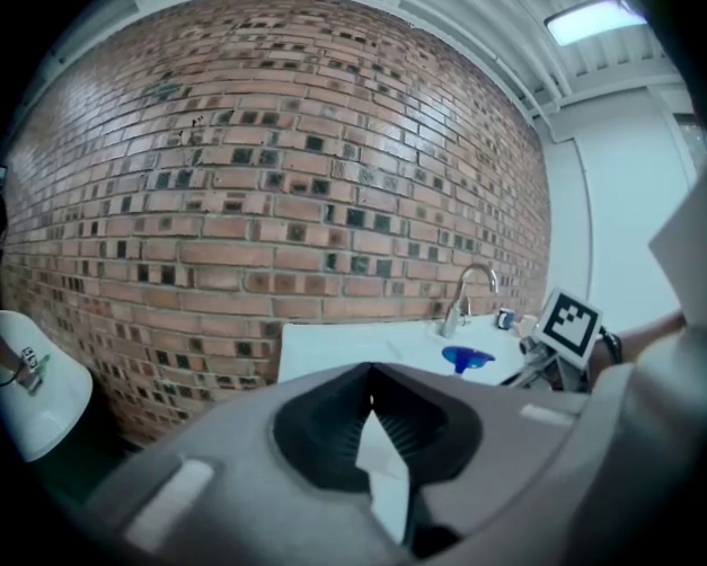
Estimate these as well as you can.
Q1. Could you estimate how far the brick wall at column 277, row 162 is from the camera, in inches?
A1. 13.6 in.

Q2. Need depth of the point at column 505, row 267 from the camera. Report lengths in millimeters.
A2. 664 mm from the camera.

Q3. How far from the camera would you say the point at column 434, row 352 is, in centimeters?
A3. It's 43.3 cm away.

